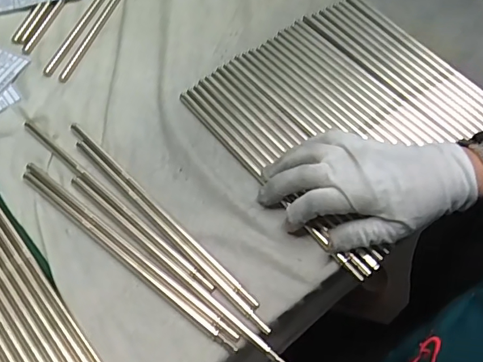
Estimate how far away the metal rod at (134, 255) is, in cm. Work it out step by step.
Endpoints: (25, 169), (238, 346)
Real size: about 22.3 cm
Apparent size = sqrt((238 - 25)^2 + (346 - 169)^2) = 277 px
Focal length: about 450 px
Depth = focal length * real size / apparent size = 450 * 22.3 / 277 = 36.2 cm
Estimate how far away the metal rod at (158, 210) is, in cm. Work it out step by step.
Endpoints: (70, 127), (255, 308)
Real size: about 22.0 cm
Apparent size = sqrt((255 - 70)^2 + (308 - 127)^2) = 259 px
Depth = focal length * real size / apparent size = 450 * 22.0 / 259 = 38.2 cm
